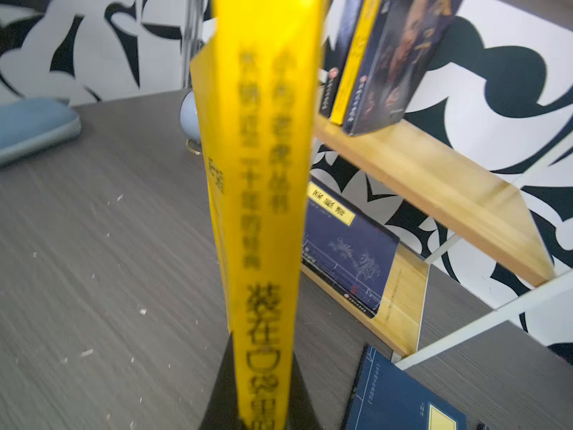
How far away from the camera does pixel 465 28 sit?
403 millimetres

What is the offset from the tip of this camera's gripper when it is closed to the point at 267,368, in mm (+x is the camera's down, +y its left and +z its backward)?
(-19, -3, 39)

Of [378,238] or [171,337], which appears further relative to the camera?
[378,238]

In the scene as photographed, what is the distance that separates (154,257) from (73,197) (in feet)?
0.478

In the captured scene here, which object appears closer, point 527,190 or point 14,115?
point 14,115

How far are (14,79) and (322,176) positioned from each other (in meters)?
0.632

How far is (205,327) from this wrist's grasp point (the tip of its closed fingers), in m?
0.223

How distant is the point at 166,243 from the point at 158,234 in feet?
0.061

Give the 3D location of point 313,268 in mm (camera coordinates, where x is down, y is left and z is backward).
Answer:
(71, -36, -344)

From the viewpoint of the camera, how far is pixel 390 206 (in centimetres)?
57.2

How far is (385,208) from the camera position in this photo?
1.893 ft

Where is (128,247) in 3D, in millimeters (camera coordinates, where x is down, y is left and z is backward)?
(40, 210, -308)

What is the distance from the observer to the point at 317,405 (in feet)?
0.903

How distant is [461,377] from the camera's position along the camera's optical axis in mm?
376

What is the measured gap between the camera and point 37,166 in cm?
33.2

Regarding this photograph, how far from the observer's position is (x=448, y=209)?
0.760 feet

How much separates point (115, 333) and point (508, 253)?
0.380 metres

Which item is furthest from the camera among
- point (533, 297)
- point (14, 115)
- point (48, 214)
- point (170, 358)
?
point (14, 115)

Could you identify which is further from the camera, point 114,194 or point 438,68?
point 438,68

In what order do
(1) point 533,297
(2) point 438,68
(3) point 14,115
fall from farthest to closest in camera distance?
(2) point 438,68, (3) point 14,115, (1) point 533,297

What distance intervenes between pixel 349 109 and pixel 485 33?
0.326m

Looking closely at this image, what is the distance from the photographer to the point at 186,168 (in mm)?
445

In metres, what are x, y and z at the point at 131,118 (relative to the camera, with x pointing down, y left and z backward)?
(-0.186, 0.320, -0.480)

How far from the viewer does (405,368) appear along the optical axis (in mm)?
327

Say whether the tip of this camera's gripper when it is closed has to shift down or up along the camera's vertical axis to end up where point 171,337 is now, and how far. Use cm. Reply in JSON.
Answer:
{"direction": "down", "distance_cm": 7.7}

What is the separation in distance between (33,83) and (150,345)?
52.4 cm

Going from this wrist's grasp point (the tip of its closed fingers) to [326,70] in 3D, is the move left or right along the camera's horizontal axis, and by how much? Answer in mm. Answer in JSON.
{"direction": "right", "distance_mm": 47}
